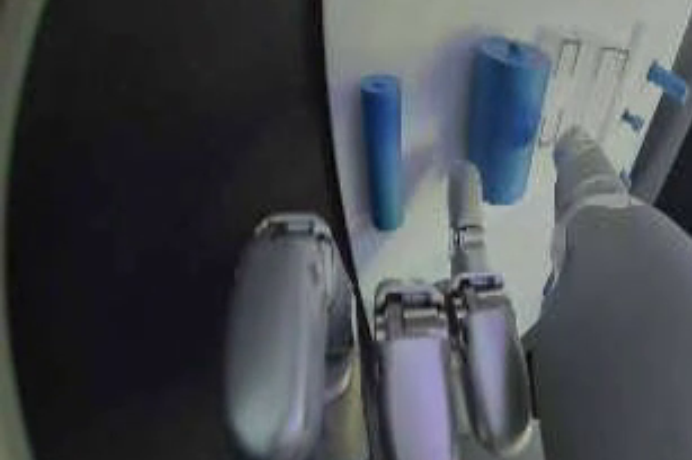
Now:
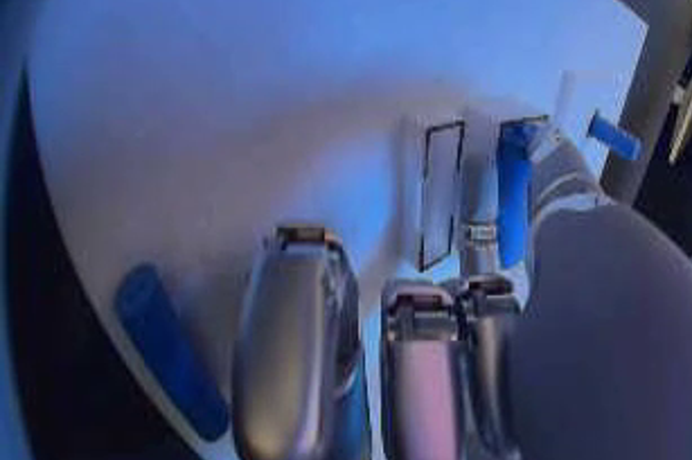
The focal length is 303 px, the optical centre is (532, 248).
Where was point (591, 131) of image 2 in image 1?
[649, 77]
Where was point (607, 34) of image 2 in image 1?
out of view
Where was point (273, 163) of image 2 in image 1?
[465, 33]
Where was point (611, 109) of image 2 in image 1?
[666, 60]
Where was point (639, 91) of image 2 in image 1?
[687, 51]
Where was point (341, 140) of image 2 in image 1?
[504, 32]
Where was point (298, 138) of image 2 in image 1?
[482, 21]
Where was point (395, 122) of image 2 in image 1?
[534, 30]
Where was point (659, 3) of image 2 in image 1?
out of view
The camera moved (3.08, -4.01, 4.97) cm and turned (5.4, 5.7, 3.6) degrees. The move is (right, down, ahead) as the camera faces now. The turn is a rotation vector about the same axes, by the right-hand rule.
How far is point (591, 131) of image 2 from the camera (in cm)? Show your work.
Same point in image 1: (649, 77)
Lens distortion: too large to triangulate
Depth ≈ 23.7 cm
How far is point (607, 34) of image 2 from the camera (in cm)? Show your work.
Same point in image 1: out of view, so can't triangulate
Depth ≈ 20.8 cm
